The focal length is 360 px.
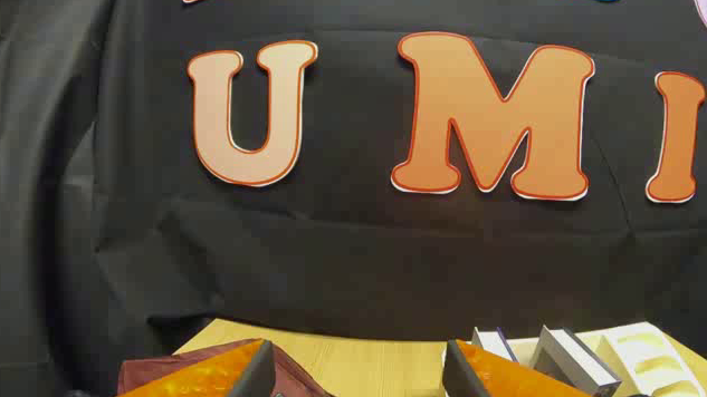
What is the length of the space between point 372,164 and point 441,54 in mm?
261

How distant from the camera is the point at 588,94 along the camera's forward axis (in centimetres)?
50.5

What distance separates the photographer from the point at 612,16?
44.7 centimetres

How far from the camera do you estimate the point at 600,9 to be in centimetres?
45.4

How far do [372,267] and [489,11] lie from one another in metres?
0.598

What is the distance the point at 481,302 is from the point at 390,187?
1.083 feet

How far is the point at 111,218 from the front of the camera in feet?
2.241

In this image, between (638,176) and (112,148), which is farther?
(112,148)

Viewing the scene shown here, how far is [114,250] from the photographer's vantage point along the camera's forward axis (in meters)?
0.684

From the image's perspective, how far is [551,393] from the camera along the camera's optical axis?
0.087 m

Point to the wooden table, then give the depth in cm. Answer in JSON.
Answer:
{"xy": [402, 381], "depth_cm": 60.0}

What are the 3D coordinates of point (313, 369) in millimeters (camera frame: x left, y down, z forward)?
(80, 391, 640)

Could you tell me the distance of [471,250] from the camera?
0.646 metres

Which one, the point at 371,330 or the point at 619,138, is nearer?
the point at 619,138

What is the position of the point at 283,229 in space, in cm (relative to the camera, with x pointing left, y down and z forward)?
(14.3, 7.2, 71.5)

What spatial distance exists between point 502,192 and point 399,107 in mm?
253

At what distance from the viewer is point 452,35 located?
1.811ft

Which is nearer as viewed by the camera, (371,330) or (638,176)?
(638,176)
